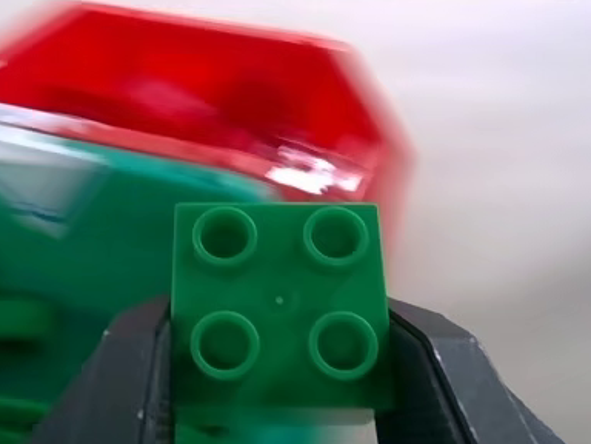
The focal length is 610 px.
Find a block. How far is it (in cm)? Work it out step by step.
Location: (279, 290)
Endpoints: (171, 313), (386, 309)
Span in the image = √((386 − 171)² + (313 − 309)²) = 215 px
Real span ≈ 3.2 cm
Distance = focal length × real span ÷ span in the image = 610 × 3.2 ÷ 215 = 9.1 cm
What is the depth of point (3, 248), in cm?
22.3
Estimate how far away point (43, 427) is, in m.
0.066
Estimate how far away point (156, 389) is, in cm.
7.3
